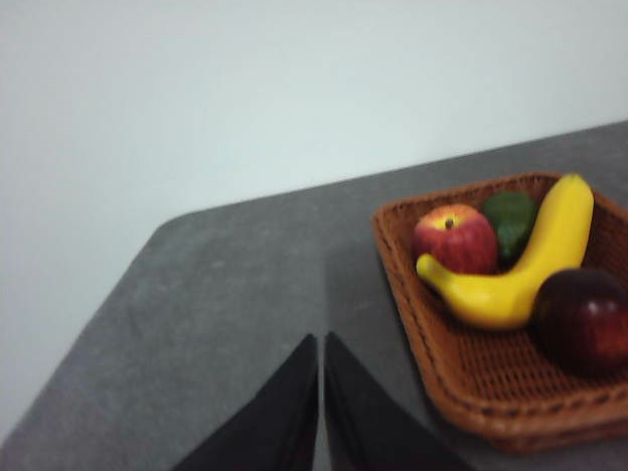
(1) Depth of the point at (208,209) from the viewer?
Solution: 75.8 cm
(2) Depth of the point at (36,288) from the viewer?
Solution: 78.9 cm
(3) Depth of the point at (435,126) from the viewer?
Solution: 71.7 cm
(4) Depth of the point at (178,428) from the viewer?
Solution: 33.8 cm
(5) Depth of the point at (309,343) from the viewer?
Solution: 11.3 cm
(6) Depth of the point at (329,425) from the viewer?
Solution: 11.5 cm
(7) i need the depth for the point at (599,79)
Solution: 69.9 cm
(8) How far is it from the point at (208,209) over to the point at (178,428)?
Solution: 46.4 cm
